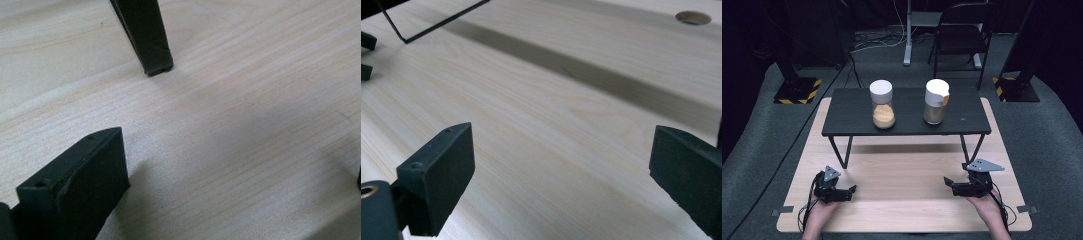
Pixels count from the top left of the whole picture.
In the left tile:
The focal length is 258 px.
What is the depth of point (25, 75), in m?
0.151
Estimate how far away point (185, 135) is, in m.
0.134
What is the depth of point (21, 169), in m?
0.125
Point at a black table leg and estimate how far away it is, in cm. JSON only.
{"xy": [142, 28], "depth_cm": 12.0}
